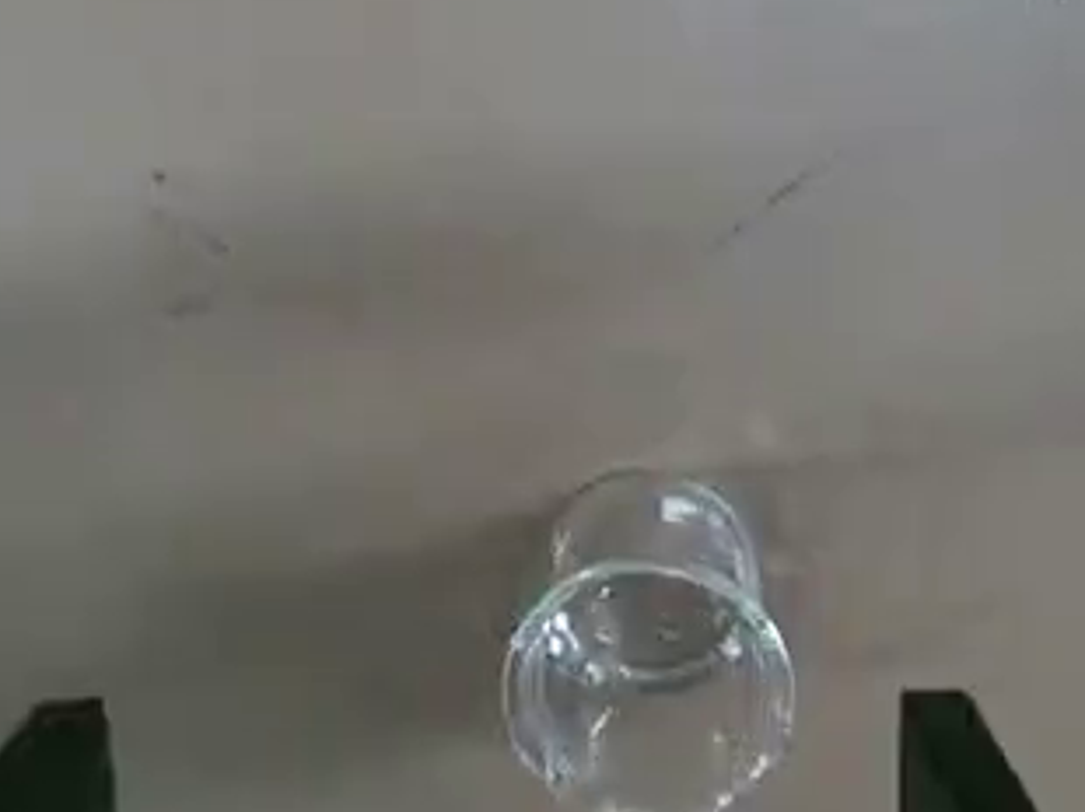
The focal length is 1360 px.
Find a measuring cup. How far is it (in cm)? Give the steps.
Pixel: (652, 649)
Opposite edges: (505, 654), (789, 654)
Size in pixels = 789 - 505 = 284 px
True size: about 6.0 cm
Depth = focal length * true size / size in pixels = 1360 * 6.0 / 284 = 28.7 cm
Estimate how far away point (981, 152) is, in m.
0.28
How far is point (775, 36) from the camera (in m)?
0.28
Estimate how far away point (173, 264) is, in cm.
28.7
